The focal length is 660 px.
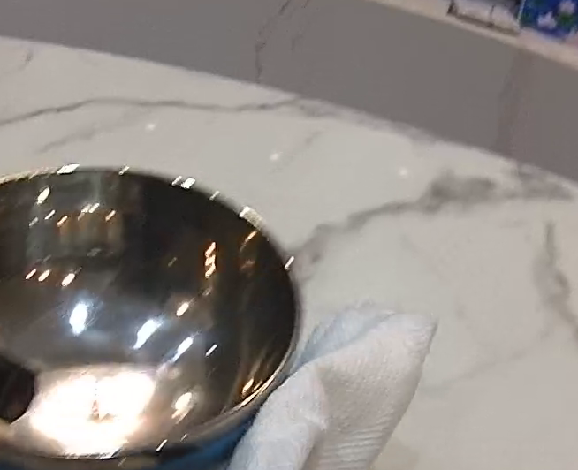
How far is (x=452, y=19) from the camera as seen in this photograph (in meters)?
1.305

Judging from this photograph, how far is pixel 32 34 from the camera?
5.037 ft

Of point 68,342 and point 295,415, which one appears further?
point 68,342

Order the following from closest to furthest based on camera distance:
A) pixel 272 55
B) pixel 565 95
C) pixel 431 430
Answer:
pixel 431 430 < pixel 565 95 < pixel 272 55

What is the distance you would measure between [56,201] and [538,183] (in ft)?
1.241

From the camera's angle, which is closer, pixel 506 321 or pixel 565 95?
pixel 506 321

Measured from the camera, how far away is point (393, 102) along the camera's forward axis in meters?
1.408

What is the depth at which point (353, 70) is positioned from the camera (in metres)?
1.399

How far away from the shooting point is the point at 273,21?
54.76 inches

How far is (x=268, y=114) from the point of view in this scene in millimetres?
477

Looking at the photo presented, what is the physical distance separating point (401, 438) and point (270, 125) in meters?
0.271

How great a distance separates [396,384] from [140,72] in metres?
0.418

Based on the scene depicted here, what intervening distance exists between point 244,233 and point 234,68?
1.328m

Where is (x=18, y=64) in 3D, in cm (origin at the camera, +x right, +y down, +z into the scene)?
(-21.6, -14.4, 49.5)

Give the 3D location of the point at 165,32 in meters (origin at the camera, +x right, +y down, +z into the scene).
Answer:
(-0.275, -0.472, 1.458)

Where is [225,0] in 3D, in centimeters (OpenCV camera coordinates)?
(-13.2, -51.9, 138.9)

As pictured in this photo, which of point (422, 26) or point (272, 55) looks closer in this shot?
point (422, 26)

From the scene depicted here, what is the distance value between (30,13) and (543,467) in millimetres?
1605

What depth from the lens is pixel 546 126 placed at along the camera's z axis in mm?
1336

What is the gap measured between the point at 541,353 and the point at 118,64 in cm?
39.0

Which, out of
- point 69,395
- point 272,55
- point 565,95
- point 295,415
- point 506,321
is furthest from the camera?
point 272,55

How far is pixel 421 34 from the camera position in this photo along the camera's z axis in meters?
1.320

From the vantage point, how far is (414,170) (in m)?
0.447
